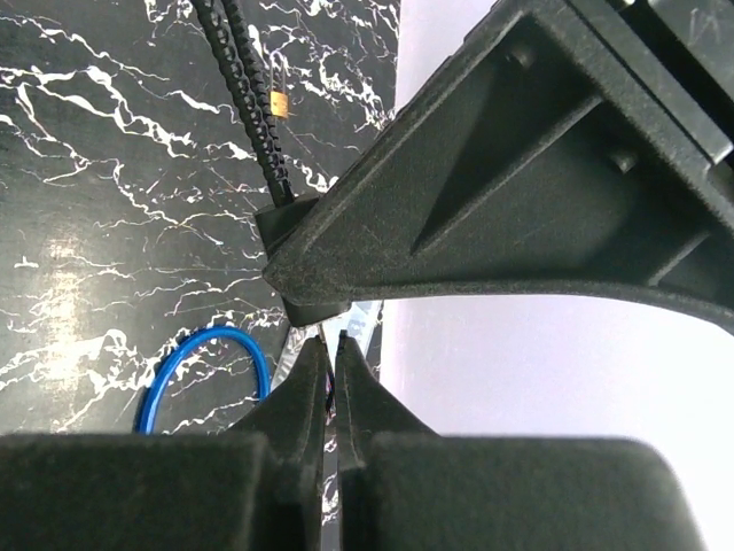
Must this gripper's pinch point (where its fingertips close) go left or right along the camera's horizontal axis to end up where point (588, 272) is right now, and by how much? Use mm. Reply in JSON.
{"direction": "right", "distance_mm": 60}

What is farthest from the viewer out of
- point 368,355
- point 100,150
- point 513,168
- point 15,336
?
point 368,355

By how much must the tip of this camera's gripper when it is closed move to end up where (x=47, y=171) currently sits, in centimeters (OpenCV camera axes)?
(-22.8, -9.8, 20.8)

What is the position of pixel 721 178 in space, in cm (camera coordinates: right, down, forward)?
(7.5, -2.0, 10.9)

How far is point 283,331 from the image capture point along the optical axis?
0.616m

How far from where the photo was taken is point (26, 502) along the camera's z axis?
0.099 ft

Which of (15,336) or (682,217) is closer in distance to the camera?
(682,217)

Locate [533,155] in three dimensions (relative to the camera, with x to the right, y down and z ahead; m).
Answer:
(0.033, -0.024, 0.101)

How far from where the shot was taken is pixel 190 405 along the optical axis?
49.3 cm

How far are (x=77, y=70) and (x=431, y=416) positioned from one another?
69.0 centimetres

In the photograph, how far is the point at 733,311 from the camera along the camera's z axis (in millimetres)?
107

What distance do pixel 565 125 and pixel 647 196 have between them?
0.089 ft

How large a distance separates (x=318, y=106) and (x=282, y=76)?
7.5 cm

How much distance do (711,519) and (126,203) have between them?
770 mm

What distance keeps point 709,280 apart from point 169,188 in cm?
43.5

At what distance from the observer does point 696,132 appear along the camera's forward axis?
0.308ft

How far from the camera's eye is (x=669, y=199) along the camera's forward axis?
0.105 meters

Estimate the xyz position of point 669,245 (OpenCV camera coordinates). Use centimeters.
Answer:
(6.4, -0.6, 10.9)

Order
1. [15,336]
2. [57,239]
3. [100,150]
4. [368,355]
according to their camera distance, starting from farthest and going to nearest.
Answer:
[368,355]
[100,150]
[57,239]
[15,336]

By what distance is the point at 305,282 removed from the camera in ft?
0.388

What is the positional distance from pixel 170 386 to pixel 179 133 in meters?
0.241

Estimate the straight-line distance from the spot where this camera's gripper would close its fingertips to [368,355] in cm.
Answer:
67.5

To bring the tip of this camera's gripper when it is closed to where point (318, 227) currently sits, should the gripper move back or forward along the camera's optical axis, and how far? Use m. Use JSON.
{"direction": "back", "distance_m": 0.035}

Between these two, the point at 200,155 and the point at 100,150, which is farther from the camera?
the point at 200,155

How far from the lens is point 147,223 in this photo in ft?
1.427

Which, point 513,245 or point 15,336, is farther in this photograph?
point 15,336

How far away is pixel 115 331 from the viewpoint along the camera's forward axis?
413 millimetres
